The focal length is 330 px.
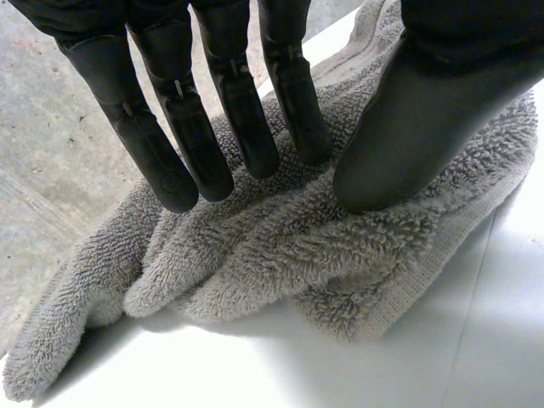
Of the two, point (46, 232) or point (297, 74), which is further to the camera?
point (46, 232)

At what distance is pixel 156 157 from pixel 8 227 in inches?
18.63

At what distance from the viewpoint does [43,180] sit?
1.603 ft

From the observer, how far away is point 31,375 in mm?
199

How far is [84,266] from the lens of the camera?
0.194 metres

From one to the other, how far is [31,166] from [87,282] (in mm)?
391

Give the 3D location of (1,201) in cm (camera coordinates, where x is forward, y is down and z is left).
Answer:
(45.7, -0.8, 37.5)

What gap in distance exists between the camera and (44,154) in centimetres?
49.2

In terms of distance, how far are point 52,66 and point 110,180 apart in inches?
7.49

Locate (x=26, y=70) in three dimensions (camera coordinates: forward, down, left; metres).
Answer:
(0.486, -0.201, 0.361)

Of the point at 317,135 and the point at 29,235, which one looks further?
the point at 29,235

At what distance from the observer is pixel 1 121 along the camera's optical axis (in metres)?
0.463

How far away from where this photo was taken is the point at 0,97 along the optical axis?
1.525 feet

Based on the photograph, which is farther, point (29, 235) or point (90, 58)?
point (29, 235)

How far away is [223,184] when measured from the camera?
142 mm

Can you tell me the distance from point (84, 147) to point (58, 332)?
0.407 m

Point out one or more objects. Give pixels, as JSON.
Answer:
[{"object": "towel", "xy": [280, 256]}]

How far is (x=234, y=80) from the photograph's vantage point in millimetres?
140
